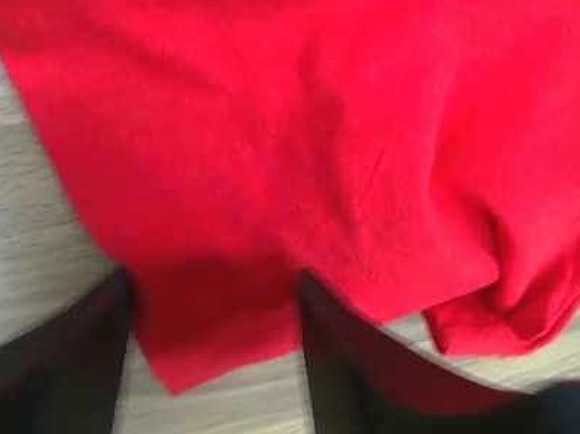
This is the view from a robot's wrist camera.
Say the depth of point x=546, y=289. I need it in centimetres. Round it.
17 cm
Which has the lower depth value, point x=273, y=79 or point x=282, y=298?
point x=273, y=79
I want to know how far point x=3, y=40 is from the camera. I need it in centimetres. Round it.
11 cm
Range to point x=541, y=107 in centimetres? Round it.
15 cm
